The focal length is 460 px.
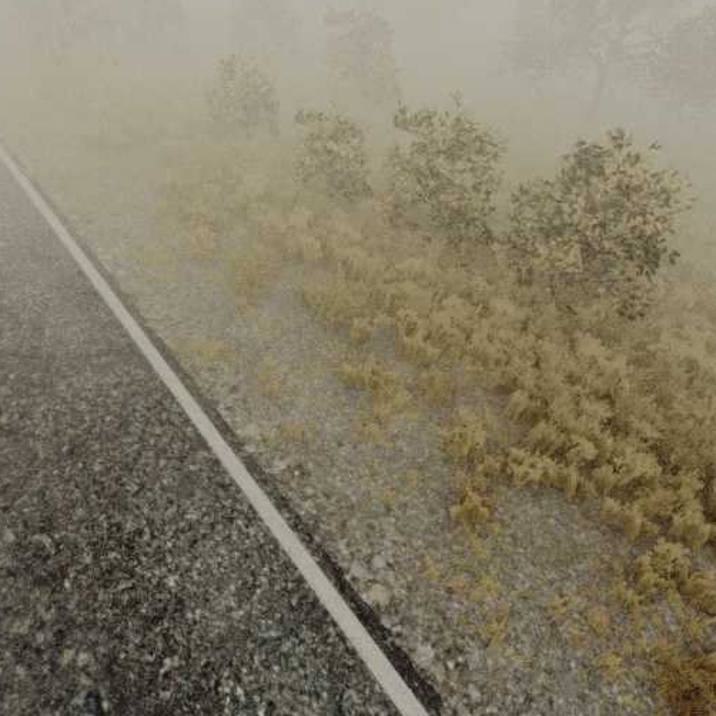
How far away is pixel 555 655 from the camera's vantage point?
429 centimetres

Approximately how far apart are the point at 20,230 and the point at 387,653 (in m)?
8.70

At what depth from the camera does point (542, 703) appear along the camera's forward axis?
13.2 ft

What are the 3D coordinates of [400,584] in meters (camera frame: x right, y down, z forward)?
(0.42, 2.18, 4.58)

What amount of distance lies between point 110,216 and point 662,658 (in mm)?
10760

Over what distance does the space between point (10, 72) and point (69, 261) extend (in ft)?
45.5

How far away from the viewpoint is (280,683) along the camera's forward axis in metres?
3.74

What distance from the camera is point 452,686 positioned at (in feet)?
13.2

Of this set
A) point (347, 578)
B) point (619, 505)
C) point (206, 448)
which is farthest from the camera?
point (619, 505)

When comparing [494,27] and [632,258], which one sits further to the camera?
[494,27]

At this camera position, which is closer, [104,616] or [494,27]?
[104,616]

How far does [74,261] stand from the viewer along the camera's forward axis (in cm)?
758

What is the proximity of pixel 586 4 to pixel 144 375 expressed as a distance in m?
21.5

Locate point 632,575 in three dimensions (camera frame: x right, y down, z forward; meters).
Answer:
(2.91, 2.28, 4.89)

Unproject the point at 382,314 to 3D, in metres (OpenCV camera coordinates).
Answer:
(0.42, -0.74, 7.45)

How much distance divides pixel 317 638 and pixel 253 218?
309 inches

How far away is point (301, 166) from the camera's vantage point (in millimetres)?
10609

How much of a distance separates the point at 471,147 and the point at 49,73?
49.5ft

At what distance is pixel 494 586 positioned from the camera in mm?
4559

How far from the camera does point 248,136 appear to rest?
12960mm

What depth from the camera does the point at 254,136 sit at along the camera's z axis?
13.0 metres

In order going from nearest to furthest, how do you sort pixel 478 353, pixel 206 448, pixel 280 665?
1. pixel 280 665
2. pixel 206 448
3. pixel 478 353
